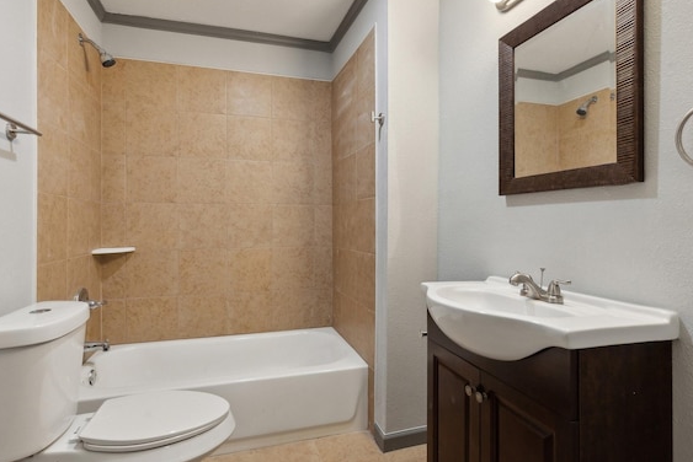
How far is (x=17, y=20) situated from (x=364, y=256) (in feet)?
5.95

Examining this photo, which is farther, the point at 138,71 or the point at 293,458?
the point at 138,71

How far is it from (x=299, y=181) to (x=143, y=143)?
1050mm

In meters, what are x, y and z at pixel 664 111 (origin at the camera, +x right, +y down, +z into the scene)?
(0.80, -0.30, 0.95)

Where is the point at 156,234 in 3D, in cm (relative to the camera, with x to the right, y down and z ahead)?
(-125, 2, 241)

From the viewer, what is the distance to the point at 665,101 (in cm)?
95

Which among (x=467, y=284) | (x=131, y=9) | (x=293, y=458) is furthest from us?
(x=131, y=9)

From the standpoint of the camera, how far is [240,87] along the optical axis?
254cm

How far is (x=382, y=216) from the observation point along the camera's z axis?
6.31ft

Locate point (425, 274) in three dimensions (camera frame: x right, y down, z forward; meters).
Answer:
(0.41, 0.23, 1.94)

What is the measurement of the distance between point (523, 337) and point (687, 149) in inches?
23.5

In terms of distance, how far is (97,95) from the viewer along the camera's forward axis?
2.24 metres

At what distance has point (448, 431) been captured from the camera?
4.20ft

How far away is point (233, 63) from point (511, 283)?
7.49ft

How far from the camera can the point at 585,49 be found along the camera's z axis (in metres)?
1.15

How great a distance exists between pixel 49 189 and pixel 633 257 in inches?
87.3

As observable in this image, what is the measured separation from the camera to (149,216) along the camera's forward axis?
2395 millimetres

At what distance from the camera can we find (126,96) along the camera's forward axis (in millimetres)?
2323

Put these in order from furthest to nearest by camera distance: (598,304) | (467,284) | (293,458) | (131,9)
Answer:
(131,9)
(293,458)
(467,284)
(598,304)

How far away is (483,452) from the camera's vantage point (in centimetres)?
111

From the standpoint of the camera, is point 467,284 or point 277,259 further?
point 277,259

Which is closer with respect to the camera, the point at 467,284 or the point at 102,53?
the point at 467,284

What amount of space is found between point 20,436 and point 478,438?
1.35 m
